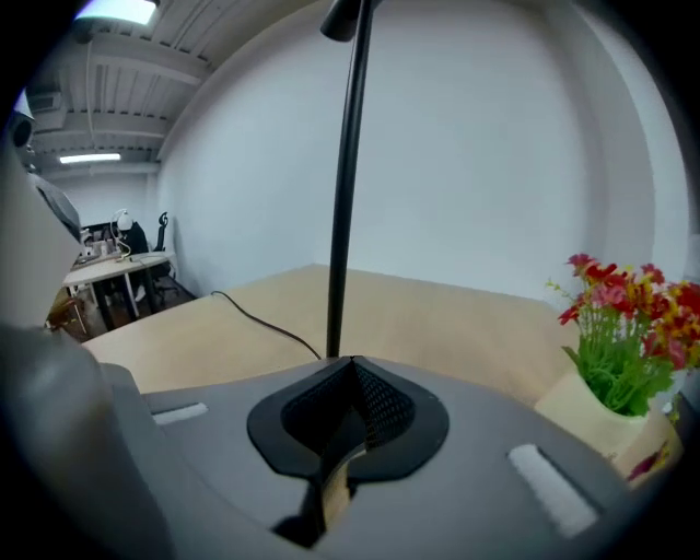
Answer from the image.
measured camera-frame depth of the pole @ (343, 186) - 8.2 cm.
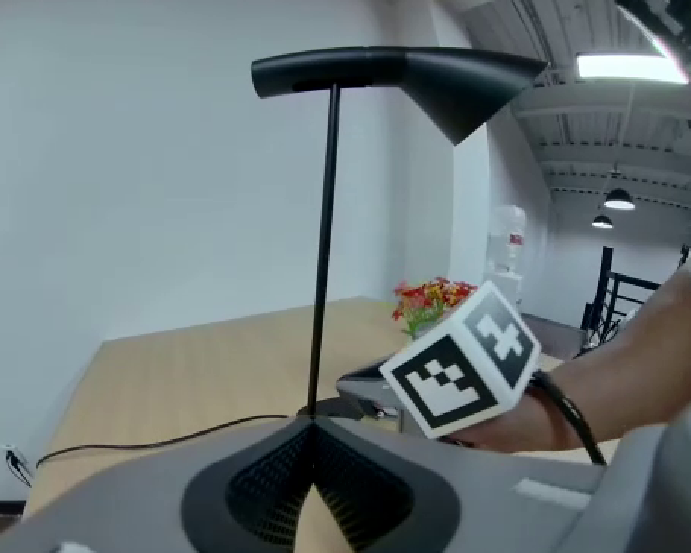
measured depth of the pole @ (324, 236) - 22.6 cm.
